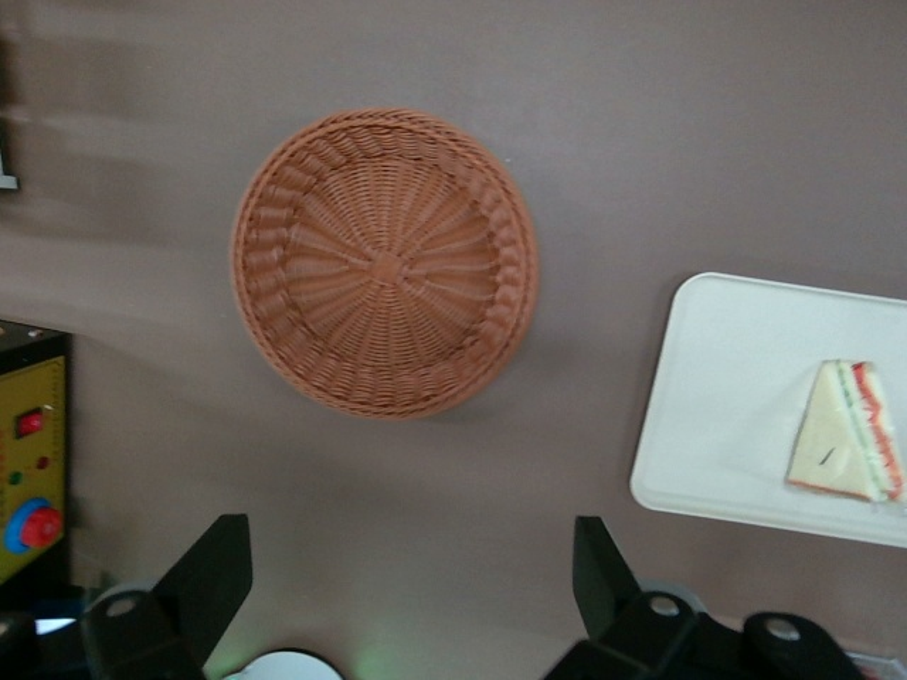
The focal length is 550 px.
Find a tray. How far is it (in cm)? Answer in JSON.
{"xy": [747, 340], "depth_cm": 57.0}
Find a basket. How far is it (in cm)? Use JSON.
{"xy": [386, 258], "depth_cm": 55.8}
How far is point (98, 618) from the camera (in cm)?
10.1
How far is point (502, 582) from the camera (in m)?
0.655
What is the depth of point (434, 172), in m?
0.534
